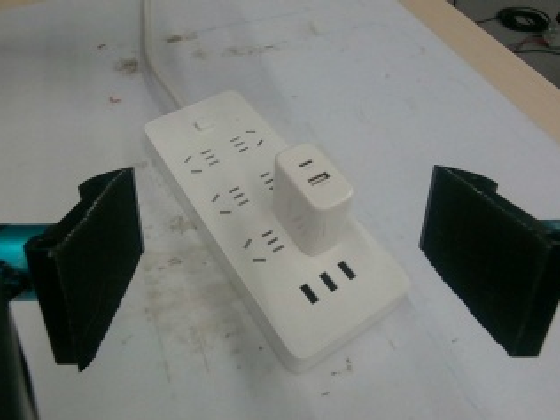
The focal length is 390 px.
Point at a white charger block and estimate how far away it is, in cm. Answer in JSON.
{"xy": [312, 194], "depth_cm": 20.3}
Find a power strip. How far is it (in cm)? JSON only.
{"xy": [316, 296], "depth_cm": 22.1}
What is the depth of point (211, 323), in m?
0.242
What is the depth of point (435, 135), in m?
0.337
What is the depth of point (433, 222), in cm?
10.7
